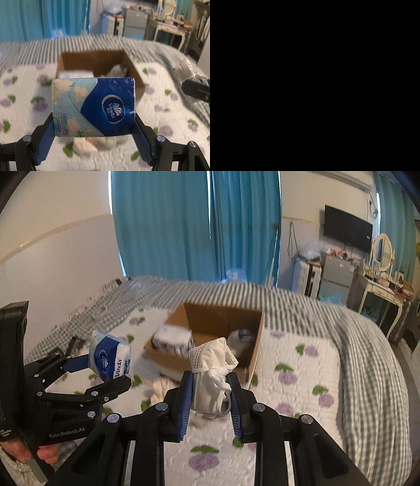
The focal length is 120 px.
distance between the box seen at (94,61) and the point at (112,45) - 24.9 centimetres
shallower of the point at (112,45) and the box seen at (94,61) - The box seen at (94,61)
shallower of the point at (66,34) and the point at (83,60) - The point at (83,60)
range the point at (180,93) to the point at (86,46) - 50.5 centimetres
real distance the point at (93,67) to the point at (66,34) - 202.1 centimetres
